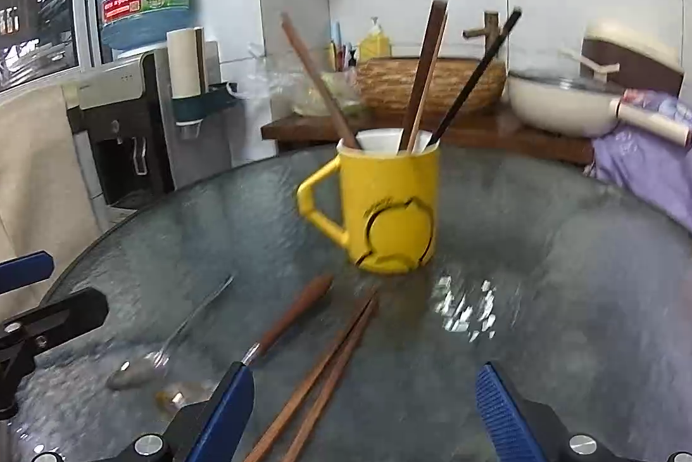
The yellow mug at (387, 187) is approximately 0.120 metres in width.
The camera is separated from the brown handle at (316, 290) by 0.309 metres.
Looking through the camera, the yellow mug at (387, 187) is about 0.300 metres away.
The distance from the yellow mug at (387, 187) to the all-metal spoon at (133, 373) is 0.242 metres.
